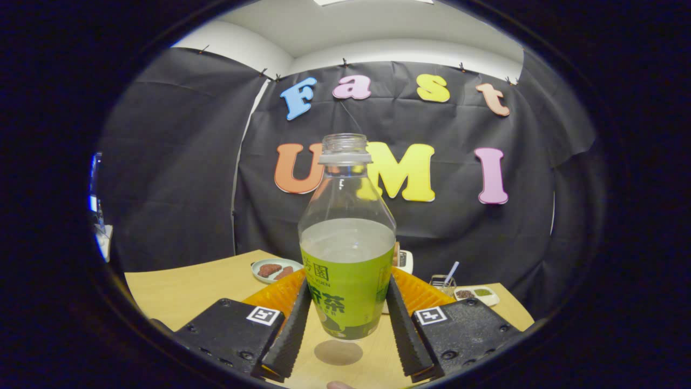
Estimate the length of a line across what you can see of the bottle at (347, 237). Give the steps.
Physical size: about 5.8 cm
Edge pixels: (299, 237), (395, 237)
Size in the image = 395 - 299 = 96 px
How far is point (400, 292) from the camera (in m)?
0.10
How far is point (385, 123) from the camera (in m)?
0.71
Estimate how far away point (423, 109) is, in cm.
66.8
